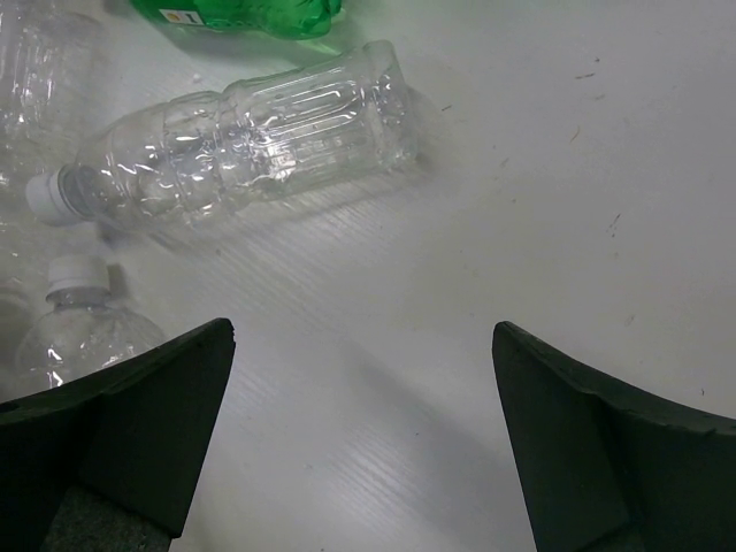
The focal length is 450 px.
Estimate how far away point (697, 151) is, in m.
0.252
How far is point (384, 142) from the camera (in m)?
0.260
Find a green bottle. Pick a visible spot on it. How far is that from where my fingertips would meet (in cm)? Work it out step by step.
Where the fingertips would meet: at (360, 330), depth ≈ 14.9 cm
Green bottle: at (294, 20), depth ≈ 23.8 cm
Ahead = object depth - fingertip depth = 23.8 - 14.9 = 8.9 cm
Right of the fingertips ≈ -3.8 cm
Down from the fingertips ≈ -15.3 cm
Distance = sqrt(ahead^2 + right^2 + down^2) = sqrt(8.9^2 + (-3.8)^2 + (-15.3)^2) = 18.1 cm
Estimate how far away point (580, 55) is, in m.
0.257
